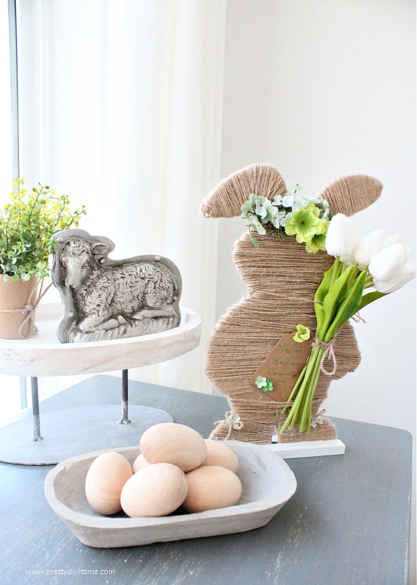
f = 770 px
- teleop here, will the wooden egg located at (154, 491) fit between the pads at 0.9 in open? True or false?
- false
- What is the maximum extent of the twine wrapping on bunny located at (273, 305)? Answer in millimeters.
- It comes to about 321 mm.
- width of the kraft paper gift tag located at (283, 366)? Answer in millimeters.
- Maybe 44 mm.
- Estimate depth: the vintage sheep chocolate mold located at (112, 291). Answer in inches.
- It's about 37 in away.
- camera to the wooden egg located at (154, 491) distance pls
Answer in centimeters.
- 72 cm or so.
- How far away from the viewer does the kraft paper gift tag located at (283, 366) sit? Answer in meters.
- I'd say 0.92 m.
